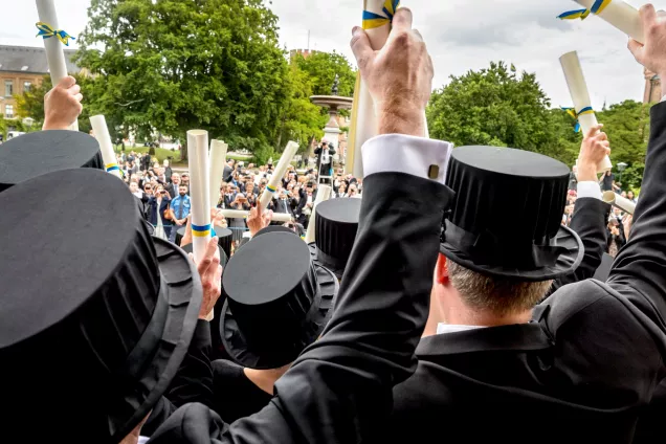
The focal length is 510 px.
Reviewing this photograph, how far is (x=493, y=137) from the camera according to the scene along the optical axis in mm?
39812

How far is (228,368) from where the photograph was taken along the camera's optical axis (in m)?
2.32

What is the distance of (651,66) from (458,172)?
36.1 inches

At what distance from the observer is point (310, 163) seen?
159 ft

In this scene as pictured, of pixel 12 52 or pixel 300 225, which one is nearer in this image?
pixel 300 225

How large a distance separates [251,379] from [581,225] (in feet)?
6.07

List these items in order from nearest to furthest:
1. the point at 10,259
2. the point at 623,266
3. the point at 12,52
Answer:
the point at 10,259 < the point at 623,266 < the point at 12,52

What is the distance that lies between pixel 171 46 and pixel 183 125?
481 cm

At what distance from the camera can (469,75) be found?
44.2 m

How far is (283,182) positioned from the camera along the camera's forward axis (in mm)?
19531

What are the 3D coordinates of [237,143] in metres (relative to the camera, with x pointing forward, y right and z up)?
(32.66, -6.17, 5.03)

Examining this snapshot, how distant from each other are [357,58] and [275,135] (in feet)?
128

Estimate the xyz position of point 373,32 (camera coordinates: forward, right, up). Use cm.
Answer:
(122, 10, 46)

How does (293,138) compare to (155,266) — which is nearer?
(155,266)

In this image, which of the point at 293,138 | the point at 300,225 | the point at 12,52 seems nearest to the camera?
the point at 300,225

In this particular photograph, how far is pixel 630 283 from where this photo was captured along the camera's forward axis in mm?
1612

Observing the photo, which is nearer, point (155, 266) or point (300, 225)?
point (155, 266)

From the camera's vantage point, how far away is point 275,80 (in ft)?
108

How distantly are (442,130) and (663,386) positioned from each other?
4098 cm

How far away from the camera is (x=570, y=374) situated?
1.27m

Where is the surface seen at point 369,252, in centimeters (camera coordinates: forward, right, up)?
(106, 8, -6)

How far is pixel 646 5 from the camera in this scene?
1803 millimetres

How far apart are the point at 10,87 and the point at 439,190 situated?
92.0m
